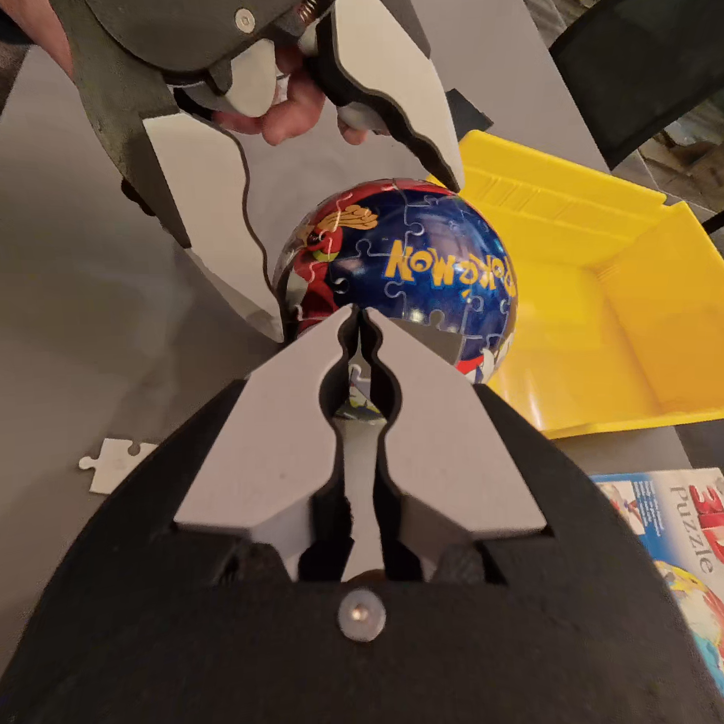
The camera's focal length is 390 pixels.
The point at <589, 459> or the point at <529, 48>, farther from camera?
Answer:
the point at <529, 48>
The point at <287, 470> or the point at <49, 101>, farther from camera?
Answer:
the point at <49, 101>
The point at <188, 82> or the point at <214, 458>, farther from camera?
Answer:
the point at <188, 82>
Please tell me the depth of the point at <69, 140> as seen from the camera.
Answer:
around 9.8 inches
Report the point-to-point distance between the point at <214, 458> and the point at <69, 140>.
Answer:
around 11.3 inches
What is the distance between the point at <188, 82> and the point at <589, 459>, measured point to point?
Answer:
around 14.4 inches
